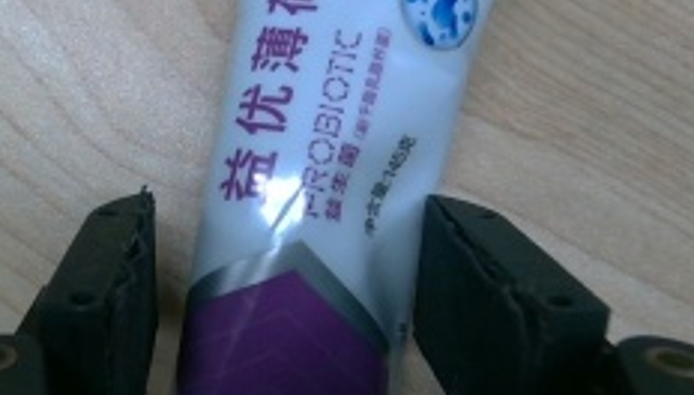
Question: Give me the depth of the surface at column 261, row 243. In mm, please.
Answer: It's 91 millimeters away.

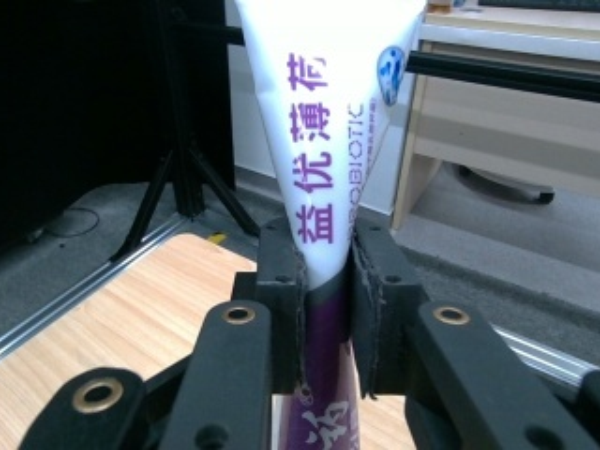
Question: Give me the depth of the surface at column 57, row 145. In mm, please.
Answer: It's 1339 millimeters away.

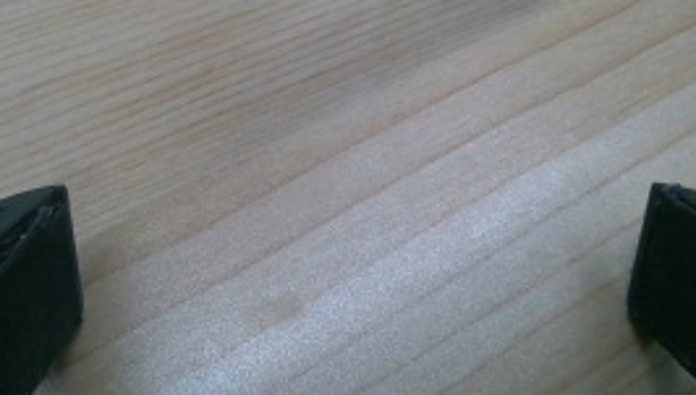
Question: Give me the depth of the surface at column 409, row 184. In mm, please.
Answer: It's 114 millimeters away.

